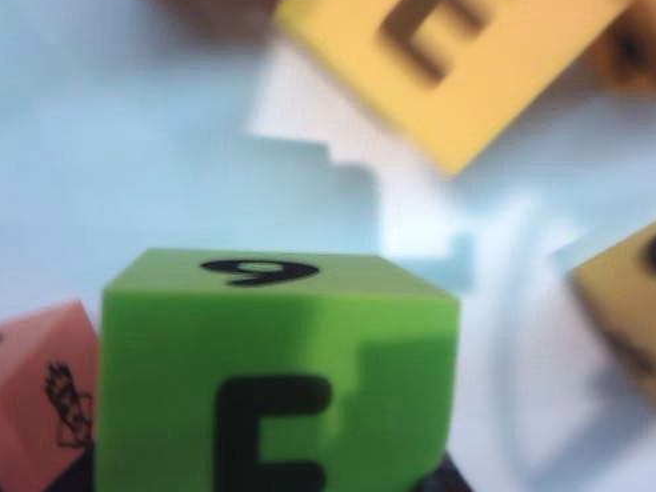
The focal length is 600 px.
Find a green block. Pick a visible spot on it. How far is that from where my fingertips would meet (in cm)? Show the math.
Where the fingertips would meet: at (269, 448), depth ~ 9.5 cm
Green block: at (278, 391), depth ~ 8.6 cm
Forward = object depth - fingertip depth = 8.6 - 9.5 = -0.9 cm
Right of the fingertips ~ 0.2 cm
Down from the fingertips ~ -1.2 cm
Total distance = sqrt(forward**2 + right**2 + down**2) = sqrt((-0.9)**2 + 0.2**2 + (-1.2)**2) = 1.5 cm
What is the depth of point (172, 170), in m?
0.171
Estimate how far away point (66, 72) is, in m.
0.164
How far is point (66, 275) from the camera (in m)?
0.176
